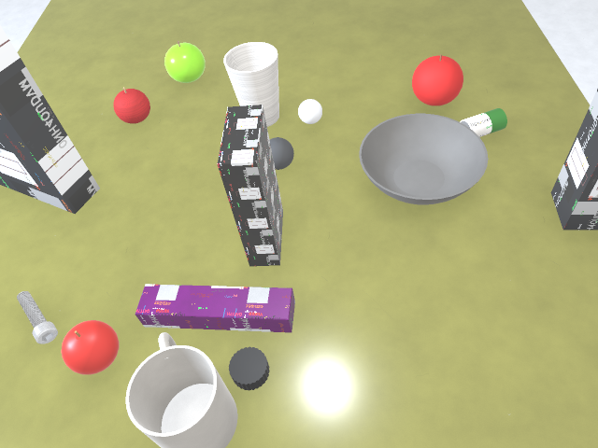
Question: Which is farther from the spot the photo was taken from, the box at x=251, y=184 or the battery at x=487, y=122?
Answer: That's the battery.

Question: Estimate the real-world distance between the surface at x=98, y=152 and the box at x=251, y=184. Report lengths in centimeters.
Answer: ~42.1 centimetres

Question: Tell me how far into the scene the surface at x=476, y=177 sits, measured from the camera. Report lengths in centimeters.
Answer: Somewhere near 63.1 centimetres.

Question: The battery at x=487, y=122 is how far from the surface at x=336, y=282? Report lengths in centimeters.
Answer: 34.2 centimetres

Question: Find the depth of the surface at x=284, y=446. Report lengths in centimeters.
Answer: I'd estimate 48.4 centimetres.

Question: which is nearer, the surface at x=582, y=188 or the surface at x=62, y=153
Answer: That's the surface at x=582, y=188.

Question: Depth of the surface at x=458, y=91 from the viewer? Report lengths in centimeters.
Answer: Around 75.9 centimetres.

